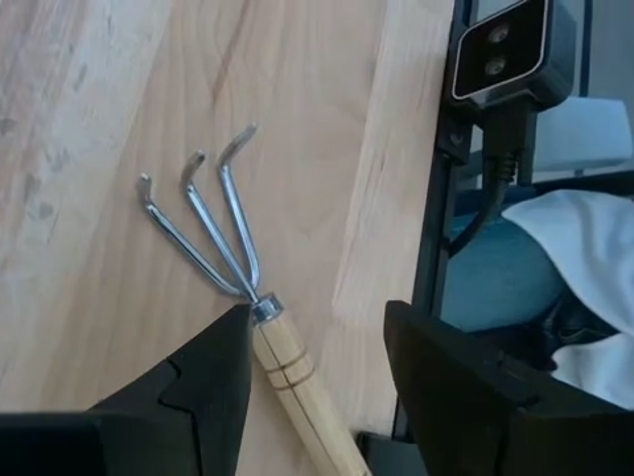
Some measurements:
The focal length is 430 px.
| forward distance from the jaw tips along the approach axis to the three-tined rake near column 208, row 225 | 4.9 centimetres. |
| end effector tip to the metal collar near column 266, row 311 distance | 4.1 centimetres. |
| the three-tined rake near column 208, row 225 lateral offset from the fingertips | 3.4 centimetres to the left. |
| gripper line to the three-tined rake near column 208, row 225, vertical (wrist cam) | 0.9 centimetres up. |
